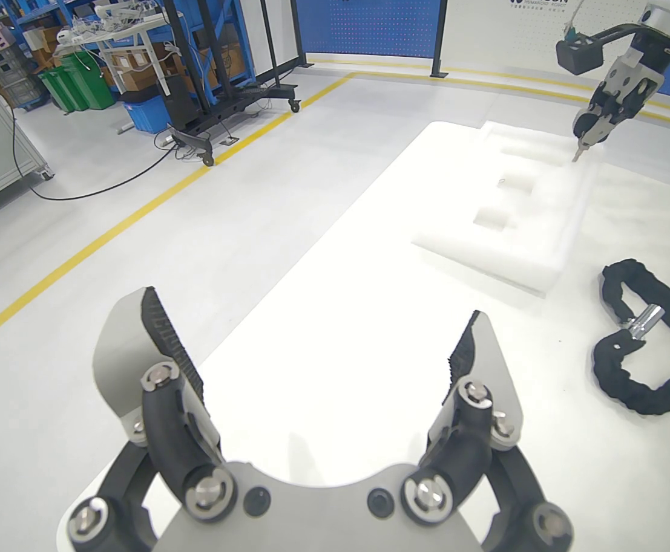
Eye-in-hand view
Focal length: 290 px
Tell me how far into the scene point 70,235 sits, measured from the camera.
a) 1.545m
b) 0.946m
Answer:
a
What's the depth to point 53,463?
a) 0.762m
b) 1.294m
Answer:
a
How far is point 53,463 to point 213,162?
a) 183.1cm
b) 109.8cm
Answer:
a
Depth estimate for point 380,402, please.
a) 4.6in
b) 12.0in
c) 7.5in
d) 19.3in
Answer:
b
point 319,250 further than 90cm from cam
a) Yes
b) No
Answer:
b
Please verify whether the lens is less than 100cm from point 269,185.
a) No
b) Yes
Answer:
a
